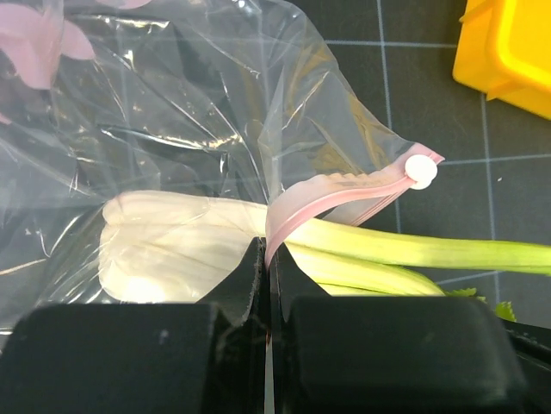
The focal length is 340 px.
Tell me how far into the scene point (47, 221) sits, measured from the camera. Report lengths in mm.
228

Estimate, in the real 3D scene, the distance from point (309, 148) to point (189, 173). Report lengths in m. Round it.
0.09

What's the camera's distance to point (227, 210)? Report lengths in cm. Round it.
23

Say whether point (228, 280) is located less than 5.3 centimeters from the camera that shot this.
nope

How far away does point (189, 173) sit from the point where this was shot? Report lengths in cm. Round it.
24

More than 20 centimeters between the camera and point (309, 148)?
yep

